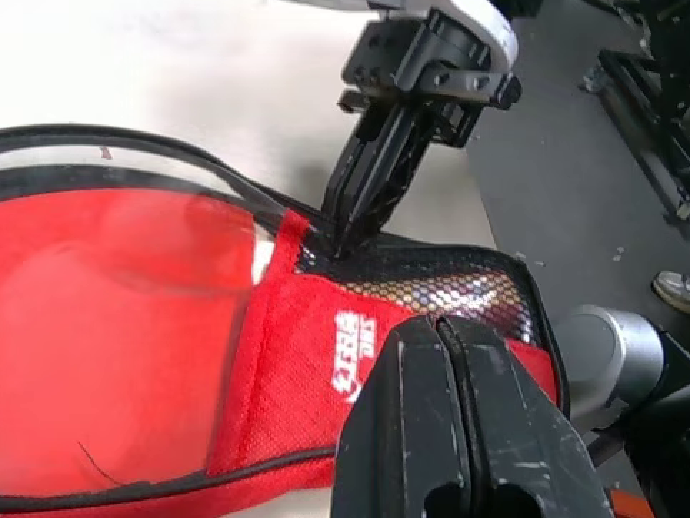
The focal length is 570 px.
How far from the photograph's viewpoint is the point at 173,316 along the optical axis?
0.746 ft

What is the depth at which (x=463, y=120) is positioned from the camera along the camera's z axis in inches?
9.69

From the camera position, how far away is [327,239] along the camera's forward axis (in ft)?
0.82

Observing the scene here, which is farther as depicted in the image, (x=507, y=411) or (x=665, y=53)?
(x=665, y=53)

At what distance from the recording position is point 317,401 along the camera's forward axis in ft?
0.64

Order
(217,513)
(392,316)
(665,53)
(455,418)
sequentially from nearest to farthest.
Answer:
(455,418) < (217,513) < (392,316) < (665,53)

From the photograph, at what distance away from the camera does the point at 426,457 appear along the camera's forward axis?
60 millimetres

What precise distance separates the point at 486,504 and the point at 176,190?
241 mm

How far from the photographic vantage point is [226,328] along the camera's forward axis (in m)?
0.23

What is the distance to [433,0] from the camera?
0.22 m

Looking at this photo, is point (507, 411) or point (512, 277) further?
point (512, 277)

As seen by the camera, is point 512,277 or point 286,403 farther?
point 512,277

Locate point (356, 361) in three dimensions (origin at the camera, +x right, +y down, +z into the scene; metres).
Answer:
(0.004, 0.038, 0.207)

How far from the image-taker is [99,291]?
23.0 cm

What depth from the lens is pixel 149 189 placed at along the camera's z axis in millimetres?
271

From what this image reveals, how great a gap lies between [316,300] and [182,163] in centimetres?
10.8

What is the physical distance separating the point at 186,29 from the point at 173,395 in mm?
302

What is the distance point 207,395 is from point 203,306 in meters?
0.04

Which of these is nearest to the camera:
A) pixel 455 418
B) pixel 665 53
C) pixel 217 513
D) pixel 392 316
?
pixel 455 418

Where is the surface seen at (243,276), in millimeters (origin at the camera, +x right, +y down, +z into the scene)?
(-42, 8, 242)

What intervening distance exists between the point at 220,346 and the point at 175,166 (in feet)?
0.34

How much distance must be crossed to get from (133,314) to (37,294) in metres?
0.04

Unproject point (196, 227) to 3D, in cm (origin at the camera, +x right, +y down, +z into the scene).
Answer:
(-6.5, -1.4, 25.7)
